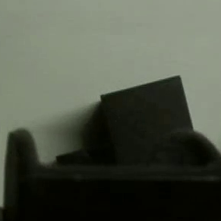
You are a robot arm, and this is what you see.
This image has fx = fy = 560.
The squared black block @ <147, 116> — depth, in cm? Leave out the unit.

23.1

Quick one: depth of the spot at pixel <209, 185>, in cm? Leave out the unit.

12.2

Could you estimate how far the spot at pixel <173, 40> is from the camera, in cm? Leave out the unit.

26.4

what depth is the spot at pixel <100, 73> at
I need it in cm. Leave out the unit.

26.1

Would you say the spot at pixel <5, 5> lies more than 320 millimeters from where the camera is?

no

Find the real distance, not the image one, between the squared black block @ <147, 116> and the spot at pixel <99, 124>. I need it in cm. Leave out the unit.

3.8

